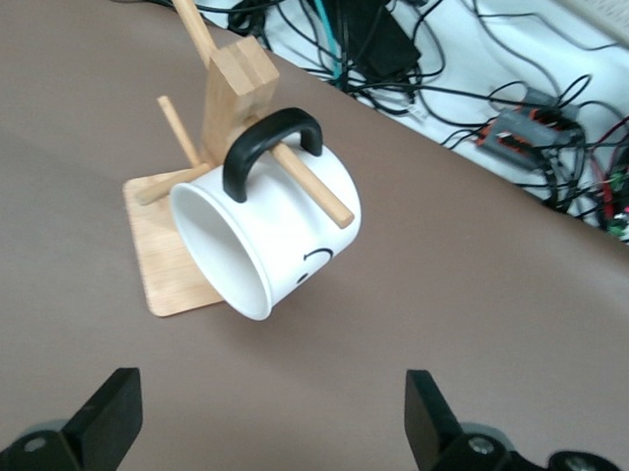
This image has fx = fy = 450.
Determine whether the spot at column 626, row 193 or the spot at column 270, row 201 is closer to the camera. the spot at column 270, row 201
Out of the spot at column 176, row 2 and the spot at column 56, row 436, which one is the farther away? the spot at column 176, row 2
Answer this for the image: the spot at column 627, row 416 closer to the camera than the spot at column 132, row 196? Reply YES or NO. NO
Estimate how far from the lens the spot at column 9, row 232 is. (Unit: m) about 0.471 m
distance from the spot at column 9, row 232 to the spot at column 176, row 2 in m? about 0.372 m
